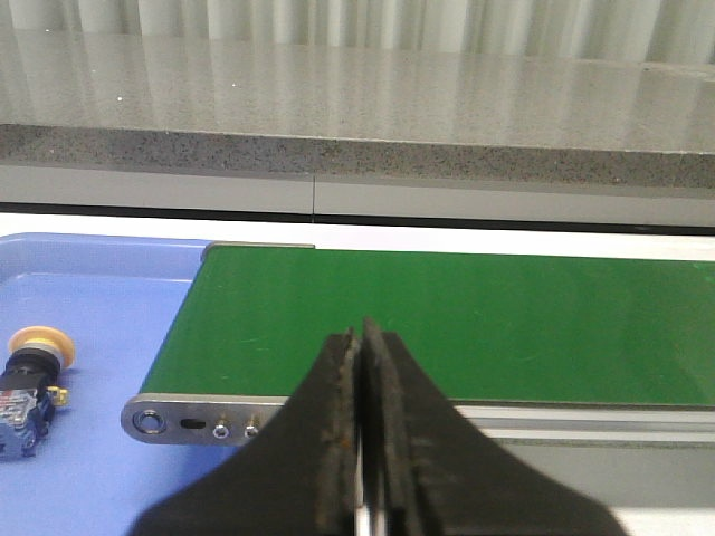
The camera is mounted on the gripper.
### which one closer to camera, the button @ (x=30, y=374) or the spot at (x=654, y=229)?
the button @ (x=30, y=374)

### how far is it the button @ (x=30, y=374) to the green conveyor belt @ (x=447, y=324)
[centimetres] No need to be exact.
approx. 25 centimeters

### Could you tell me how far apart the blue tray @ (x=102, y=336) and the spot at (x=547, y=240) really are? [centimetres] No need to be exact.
approx. 43 centimeters

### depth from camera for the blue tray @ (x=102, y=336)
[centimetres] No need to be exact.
approx. 41 centimeters

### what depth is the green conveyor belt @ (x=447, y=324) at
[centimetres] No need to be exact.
approx. 32 centimeters

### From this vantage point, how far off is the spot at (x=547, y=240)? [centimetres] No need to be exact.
approx. 58 centimeters

